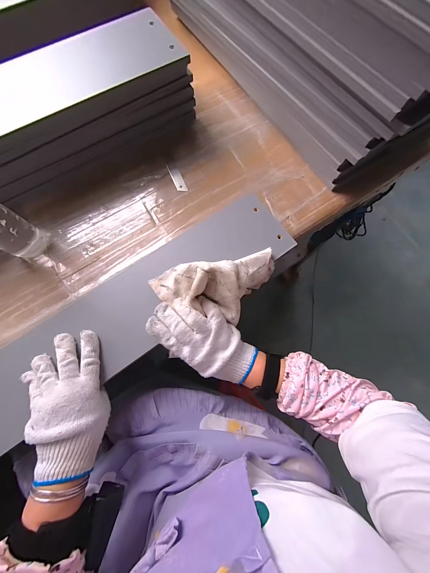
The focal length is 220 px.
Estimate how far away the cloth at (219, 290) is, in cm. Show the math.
Edges: (150, 287), (274, 266)
Physical size: about 18.4 cm
Size in the image = sqrt((274 - 150)^2 + (287 - 266)^2) = 126 px
Depth = focal length * physical size / size in the image = 220 * 18.4 / 126 = 32.1 cm
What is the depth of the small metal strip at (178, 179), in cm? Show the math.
Edges: (170, 164), (183, 192)
Physical size: about 5.6 cm
Size in the image = sqrt((183 - 170)^2 + (192 - 164)^2) = 31 px
Depth = focal length * physical size / size in the image = 220 * 5.6 / 31 = 39.7 cm
